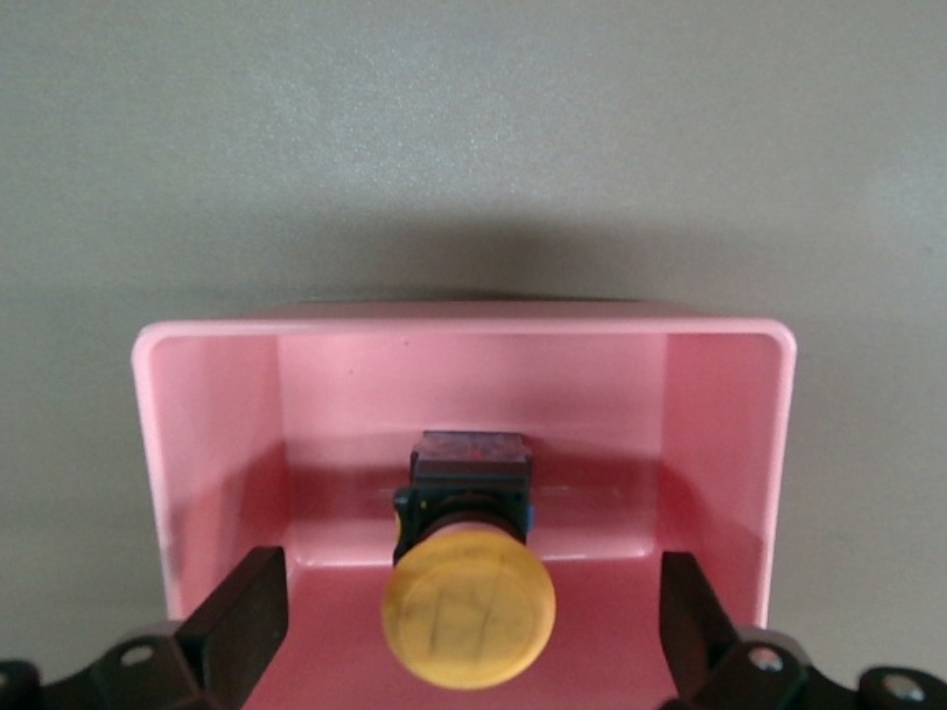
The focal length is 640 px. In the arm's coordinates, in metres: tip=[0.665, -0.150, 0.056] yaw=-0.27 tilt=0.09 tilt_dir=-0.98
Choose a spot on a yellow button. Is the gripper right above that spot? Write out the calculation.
Yellow button: at (468, 605)
Going straight down, the gripper lands at: (479, 567)
Error right in the image ~ -0.003 m
Error up in the image ~ 0.007 m (measured in the arm's xy plane; from this camera angle, the point appears below the landing spot)
Image right, in the arm's axes = (cos(yaw), sin(yaw)) = (cos(-0.27), sin(-0.27)) = (0.964, -0.267)
Image up, in the arm's axes = (-sin(yaw), cos(yaw)) = (0.267, 0.964)
Move = error right * image right + error up * image up = -0.003 * (0.964, -0.267) + 0.007 * (0.267, 0.964) = (-0.001, 0.008) m
New position = tip + move = (0.665, -0.150) + (-0.001, 0.008) = (0.664, -0.142) m
Length of the move = sqrt((-0.001)**2 + 0.008**2) = 0.008 m
Lined up (within 0.02 m)? 0.008 < 0.02, so yes
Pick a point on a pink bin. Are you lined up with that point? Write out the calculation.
Pink bin: at (284, 415)
Going straight down, the gripper lands at: (479, 567)
Error right in the image ~ -0.062 m
Error up in the image ~ 0.028 m
Image right, in the arm's axes = (cos(yaw), sin(yaw)) = (cos(-0.27), sin(-0.27)) = (0.964, -0.267)
Image up, in the arm's axes = (-sin(yaw), cos(yaw)) = (0.267, 0.964)
Move = error right * image right + error up * image up = -0.062 * (0.964, -0.267) + 0.028 * (0.267, 0.964) = (-0.052, 0.044) m
New position = tip + move = (0.665, -0.150) + (-0.052, 0.044) = (0.613, -0.106) m
Length of the move = sqrt((-0.052)**2 + 0.044**2) = 0.068 m
Lined up (within 0.02 m)? 0.068 >= 0.02, so no
